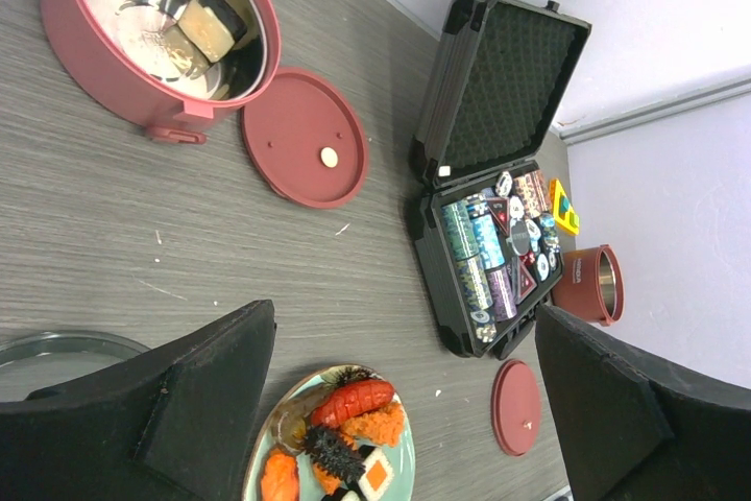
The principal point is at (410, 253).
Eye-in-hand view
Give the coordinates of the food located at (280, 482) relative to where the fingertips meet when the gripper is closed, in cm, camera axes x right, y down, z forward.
[-10.1, 16.4, 20.6]
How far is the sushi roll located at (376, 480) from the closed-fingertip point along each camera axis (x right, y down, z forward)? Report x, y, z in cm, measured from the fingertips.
[-3.1, 19.9, 27.9]
